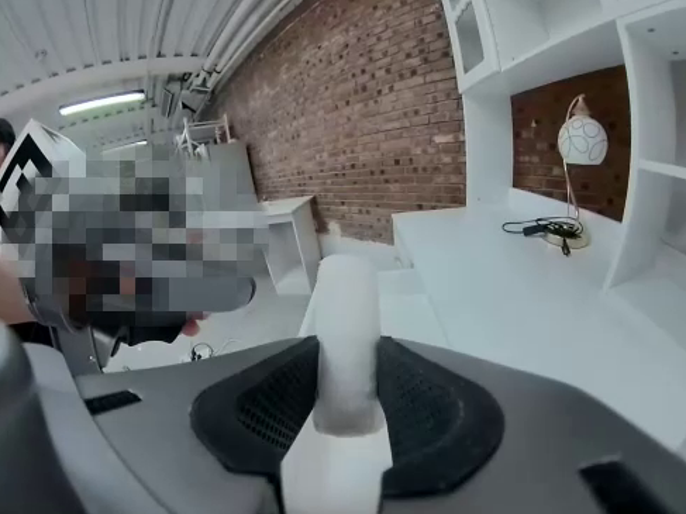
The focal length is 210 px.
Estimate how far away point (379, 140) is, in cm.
137.3
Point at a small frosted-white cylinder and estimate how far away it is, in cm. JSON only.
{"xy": [350, 333], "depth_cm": 10.4}
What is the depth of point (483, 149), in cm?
82.3
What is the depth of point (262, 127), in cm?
222.4
